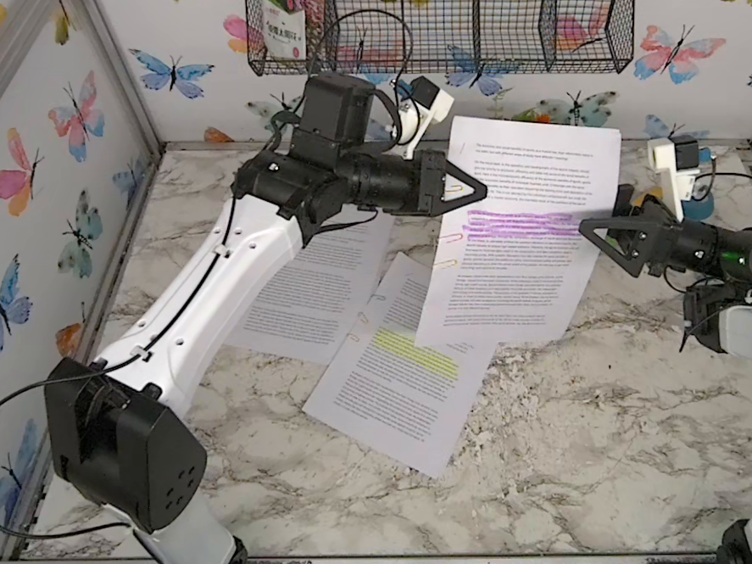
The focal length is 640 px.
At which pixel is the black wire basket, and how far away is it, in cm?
(504, 1), 98.6 cm
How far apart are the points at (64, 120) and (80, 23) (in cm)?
15.6
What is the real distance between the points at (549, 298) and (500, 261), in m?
0.101
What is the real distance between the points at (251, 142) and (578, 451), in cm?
82.3
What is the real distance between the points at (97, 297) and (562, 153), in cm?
81.5
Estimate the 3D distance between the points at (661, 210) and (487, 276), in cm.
21.0
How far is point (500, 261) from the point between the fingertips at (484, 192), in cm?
8.9
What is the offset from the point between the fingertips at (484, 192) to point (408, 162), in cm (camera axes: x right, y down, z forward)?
-8.4, -3.0, -5.3
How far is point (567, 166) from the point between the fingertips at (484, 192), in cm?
10.4
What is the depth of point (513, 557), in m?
0.787
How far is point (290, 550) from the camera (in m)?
0.789
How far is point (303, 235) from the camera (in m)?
0.562
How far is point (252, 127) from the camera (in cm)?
123.9
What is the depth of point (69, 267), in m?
1.008
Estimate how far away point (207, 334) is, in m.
0.479
